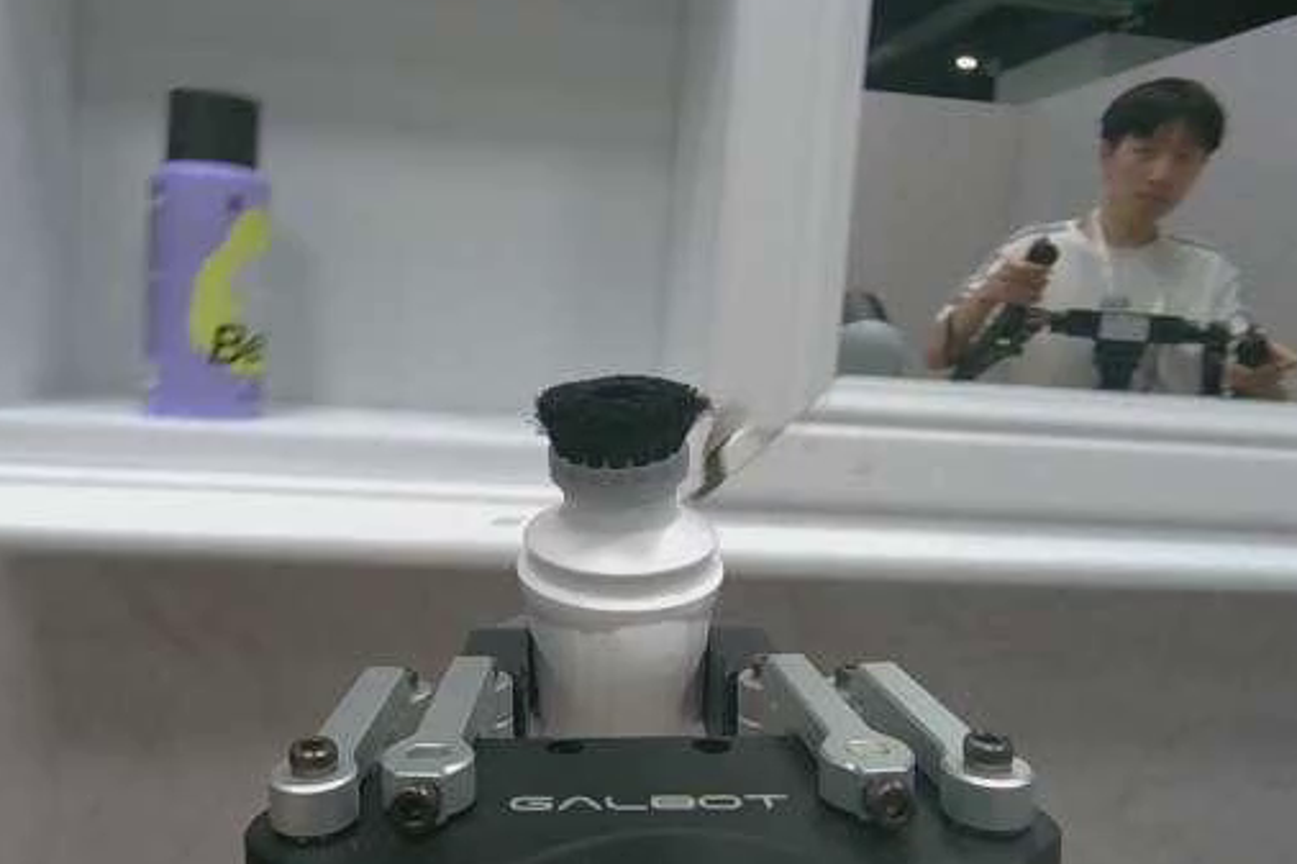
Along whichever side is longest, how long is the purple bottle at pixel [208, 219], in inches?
Approximately 5 inches.
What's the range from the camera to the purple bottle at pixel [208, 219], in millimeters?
The purple bottle at pixel [208, 219] sits about 368 millimeters away.
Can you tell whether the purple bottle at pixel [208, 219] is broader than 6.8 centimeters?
Nope.
